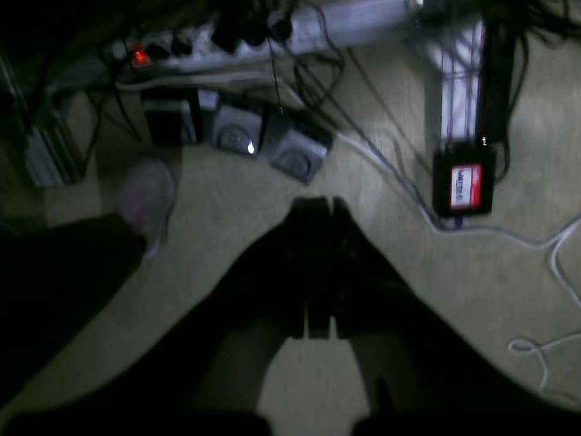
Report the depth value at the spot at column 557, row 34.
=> It's about 0.502 m away.
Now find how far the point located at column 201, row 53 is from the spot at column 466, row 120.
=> roughly 0.451 m
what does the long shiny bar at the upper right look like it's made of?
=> It looks like silvery metal, probably aluminium.
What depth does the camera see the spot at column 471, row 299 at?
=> Maybe 0.742 m.
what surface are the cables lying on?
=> a dull grey-brown floor
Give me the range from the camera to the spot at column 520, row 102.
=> Approximately 0.555 m.
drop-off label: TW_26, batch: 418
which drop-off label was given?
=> TW_26
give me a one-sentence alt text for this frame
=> A dim, blurry view down past a dark gripper at a floor with loose cables and small dark boxes.
